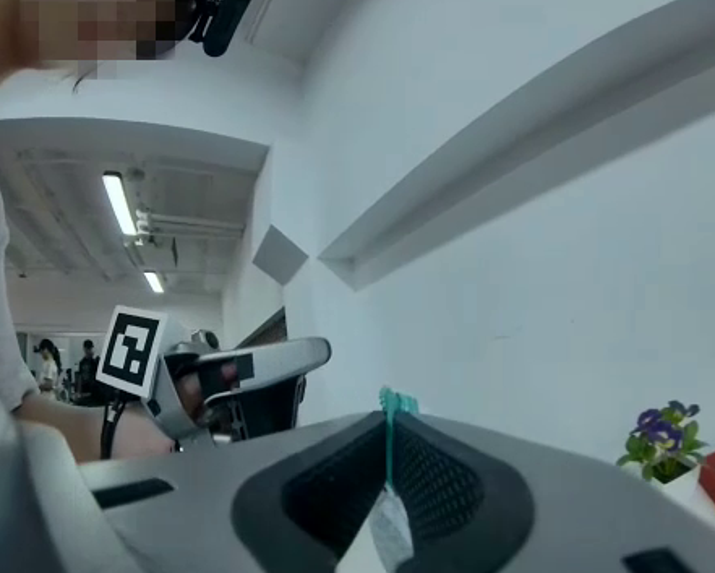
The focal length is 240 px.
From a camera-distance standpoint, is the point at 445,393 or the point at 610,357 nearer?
the point at 610,357

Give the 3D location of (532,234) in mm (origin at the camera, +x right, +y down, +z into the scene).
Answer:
(389, -119, 461)

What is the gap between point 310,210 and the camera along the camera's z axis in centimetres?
106.4

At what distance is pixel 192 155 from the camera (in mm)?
1129

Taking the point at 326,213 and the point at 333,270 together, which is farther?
the point at 333,270

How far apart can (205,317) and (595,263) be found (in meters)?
6.619

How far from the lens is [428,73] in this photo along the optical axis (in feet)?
1.709

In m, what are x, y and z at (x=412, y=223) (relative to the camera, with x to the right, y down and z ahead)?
(0.179, -0.209, 0.776)

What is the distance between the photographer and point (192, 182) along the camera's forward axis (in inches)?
101.92

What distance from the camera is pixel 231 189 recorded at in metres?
2.815

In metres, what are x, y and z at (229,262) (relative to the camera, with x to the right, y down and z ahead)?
(-2.393, -0.450, 4.383)

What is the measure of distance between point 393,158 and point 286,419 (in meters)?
0.658

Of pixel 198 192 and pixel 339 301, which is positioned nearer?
pixel 339 301

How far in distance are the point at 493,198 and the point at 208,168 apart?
2.970 m

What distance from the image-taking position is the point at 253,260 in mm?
1256

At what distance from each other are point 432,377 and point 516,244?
1.482ft

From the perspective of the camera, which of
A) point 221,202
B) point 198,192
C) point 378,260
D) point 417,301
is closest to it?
point 417,301

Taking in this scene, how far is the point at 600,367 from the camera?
33.0cm

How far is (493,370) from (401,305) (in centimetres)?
36.9

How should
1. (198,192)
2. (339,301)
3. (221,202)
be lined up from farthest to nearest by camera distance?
(221,202) > (198,192) > (339,301)

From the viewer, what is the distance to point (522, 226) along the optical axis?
479 mm

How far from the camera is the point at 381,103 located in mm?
687

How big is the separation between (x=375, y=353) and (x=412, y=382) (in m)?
0.210
